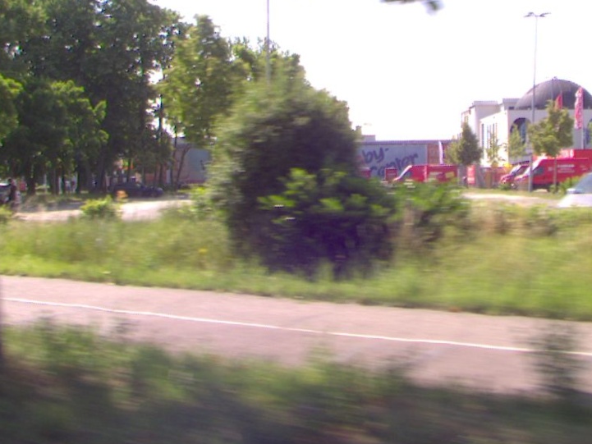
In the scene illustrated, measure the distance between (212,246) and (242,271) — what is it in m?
1.37

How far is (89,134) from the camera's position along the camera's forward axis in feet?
220

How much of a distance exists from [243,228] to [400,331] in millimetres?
5801

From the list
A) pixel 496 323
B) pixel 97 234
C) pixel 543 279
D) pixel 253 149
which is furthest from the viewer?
pixel 97 234

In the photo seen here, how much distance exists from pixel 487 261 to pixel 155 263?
610 centimetres

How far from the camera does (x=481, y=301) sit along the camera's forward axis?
956 centimetres

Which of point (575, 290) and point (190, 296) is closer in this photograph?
point (575, 290)

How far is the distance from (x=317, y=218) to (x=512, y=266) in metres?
3.28

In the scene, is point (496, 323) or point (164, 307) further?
point (164, 307)

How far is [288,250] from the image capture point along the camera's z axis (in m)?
12.8

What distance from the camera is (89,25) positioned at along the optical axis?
79818mm

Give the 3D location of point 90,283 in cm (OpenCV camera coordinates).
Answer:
(-328, 95, 1329)

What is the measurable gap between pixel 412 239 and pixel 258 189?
9.88 feet

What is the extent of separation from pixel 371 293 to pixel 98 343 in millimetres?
3973

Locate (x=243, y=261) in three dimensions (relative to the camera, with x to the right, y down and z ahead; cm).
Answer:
(-84, 61, 1320)

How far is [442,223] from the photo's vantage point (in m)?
12.1

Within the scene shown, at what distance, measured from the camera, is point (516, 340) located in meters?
7.81

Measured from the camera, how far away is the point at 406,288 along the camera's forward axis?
1036cm

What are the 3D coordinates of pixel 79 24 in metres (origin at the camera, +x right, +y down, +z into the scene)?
(-21.19, -18.74, 80.35)

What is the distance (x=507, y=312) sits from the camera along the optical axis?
9.27 meters

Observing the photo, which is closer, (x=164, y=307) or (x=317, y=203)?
(x=164, y=307)

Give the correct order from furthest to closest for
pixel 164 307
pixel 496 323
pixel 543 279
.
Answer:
pixel 164 307 → pixel 543 279 → pixel 496 323

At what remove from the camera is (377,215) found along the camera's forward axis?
1202cm
